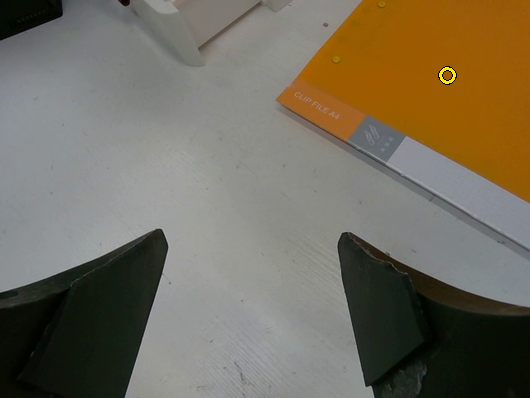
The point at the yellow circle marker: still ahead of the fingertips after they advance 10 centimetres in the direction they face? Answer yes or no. Yes
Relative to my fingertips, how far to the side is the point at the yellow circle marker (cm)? Roughly 18.3 centimetres right.
